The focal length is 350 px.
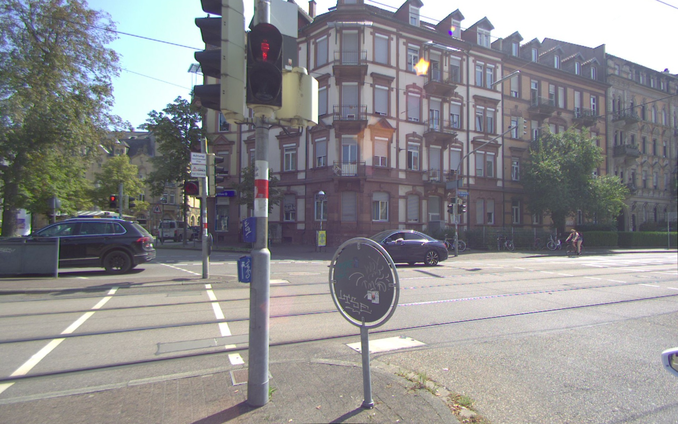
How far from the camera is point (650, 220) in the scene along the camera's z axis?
38.5m

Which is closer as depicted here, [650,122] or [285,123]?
[285,123]

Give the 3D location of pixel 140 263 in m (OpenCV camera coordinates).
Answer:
(-6.19, 1.43, 10.69)

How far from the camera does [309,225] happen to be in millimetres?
25525

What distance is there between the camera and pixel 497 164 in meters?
29.7

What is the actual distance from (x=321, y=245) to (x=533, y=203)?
669 inches

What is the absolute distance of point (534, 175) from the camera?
90.8 ft

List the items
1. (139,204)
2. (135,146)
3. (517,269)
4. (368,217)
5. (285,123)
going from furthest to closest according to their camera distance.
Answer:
1. (135,146)
2. (139,204)
3. (368,217)
4. (517,269)
5. (285,123)

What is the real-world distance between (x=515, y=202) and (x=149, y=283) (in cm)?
3045

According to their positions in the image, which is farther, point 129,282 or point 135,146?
point 135,146

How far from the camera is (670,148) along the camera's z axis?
42073 millimetres

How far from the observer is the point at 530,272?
11805mm

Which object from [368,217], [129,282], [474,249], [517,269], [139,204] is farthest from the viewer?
[139,204]

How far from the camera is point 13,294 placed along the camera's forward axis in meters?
7.39

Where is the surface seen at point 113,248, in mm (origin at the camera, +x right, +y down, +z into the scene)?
(-6842, 971, 10429)

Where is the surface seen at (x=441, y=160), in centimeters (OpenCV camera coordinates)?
(783, -410, 2736)

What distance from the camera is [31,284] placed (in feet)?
27.9

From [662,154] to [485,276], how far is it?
149 feet

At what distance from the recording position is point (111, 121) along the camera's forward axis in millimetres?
19662

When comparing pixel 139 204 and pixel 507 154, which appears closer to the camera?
pixel 507 154

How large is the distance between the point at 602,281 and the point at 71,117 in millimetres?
20718

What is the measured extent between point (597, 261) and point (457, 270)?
7933 millimetres

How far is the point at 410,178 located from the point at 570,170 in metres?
11.7
